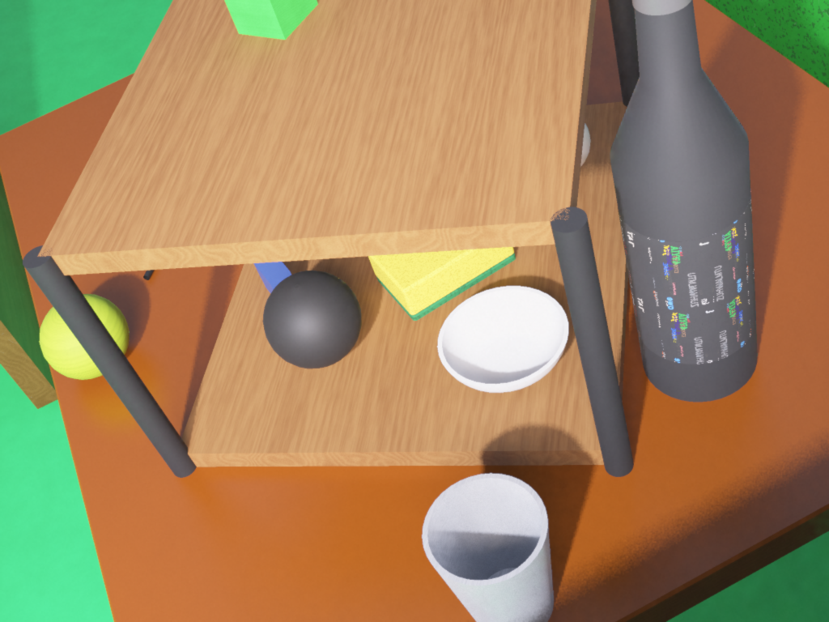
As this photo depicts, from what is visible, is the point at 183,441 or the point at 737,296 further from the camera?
the point at 183,441

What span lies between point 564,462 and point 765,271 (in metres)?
0.210

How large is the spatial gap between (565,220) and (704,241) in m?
0.109

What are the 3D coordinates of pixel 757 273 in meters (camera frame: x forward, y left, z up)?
(0.788, -0.245, 0.027)

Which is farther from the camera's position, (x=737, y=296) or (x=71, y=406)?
(x=71, y=406)

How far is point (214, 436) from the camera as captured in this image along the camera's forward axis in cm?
79.1

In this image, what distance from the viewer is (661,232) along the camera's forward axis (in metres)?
0.620

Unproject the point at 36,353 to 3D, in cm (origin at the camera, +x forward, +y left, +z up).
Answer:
(185.8, 63.7, -7.2)

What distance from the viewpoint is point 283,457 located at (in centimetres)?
76.9

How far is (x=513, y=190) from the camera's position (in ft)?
1.902

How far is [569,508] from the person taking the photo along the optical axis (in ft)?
2.290

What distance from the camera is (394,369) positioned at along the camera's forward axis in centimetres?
79.1

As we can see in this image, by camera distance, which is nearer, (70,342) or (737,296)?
(737,296)

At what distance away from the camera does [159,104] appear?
723 mm

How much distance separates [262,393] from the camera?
0.807 meters

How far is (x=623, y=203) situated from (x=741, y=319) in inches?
4.62

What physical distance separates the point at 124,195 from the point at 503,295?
27.2 cm

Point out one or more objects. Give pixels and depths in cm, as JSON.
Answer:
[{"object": "bowl", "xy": [503, 338], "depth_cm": 77.9}]
